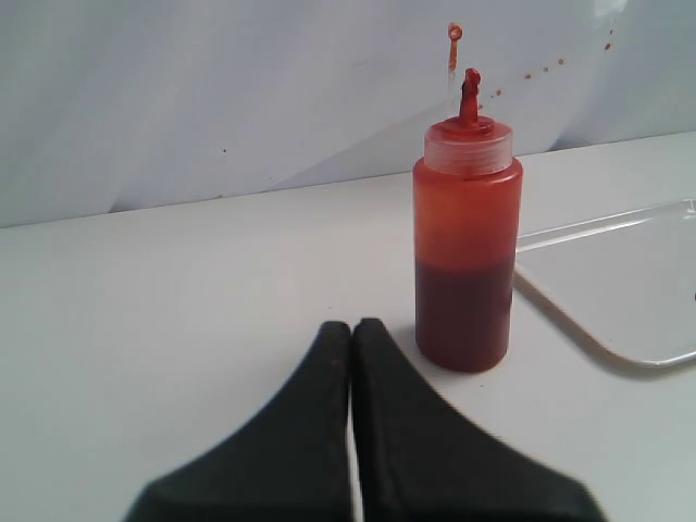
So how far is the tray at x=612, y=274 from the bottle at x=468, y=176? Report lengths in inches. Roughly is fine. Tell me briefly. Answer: Between the tray at x=612, y=274 and the bottle at x=468, y=176, the distance is 10 inches.
